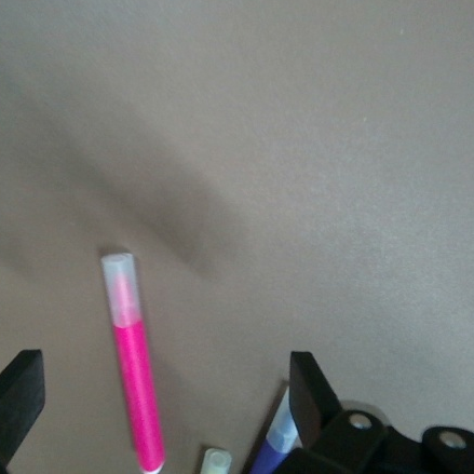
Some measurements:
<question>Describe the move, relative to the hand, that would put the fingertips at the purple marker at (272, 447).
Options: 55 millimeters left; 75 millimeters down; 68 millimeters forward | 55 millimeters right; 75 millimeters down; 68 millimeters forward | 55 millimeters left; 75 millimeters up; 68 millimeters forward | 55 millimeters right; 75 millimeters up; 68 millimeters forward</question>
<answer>55 millimeters right; 75 millimeters down; 68 millimeters forward</answer>
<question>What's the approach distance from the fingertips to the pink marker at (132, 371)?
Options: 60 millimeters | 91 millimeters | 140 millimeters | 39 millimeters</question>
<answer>60 millimeters</answer>
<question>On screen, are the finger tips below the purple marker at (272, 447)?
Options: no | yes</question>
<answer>no</answer>
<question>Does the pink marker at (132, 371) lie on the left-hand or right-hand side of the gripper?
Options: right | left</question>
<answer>left</answer>
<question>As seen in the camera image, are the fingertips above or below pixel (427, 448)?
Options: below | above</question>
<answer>above</answer>
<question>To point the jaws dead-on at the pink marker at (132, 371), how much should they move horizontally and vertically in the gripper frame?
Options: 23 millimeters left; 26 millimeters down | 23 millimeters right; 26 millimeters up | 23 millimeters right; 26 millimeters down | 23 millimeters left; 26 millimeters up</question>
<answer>23 millimeters left; 26 millimeters down</answer>
